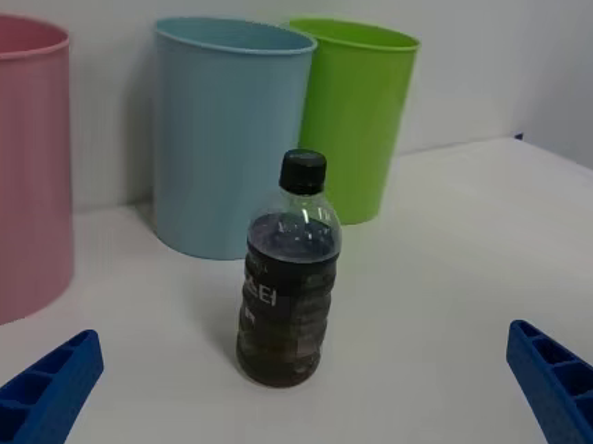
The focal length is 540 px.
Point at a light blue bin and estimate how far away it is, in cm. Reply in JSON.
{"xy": [230, 134], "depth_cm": 50.3}
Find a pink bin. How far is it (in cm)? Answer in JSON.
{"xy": [15, 159], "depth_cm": 39.4}
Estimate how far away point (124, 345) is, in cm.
44.0
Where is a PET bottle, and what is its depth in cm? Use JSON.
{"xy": [288, 276], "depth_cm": 37.3}
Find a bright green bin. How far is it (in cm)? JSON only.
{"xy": [353, 112], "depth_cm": 60.0}
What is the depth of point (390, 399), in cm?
42.1
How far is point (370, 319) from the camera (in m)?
0.511
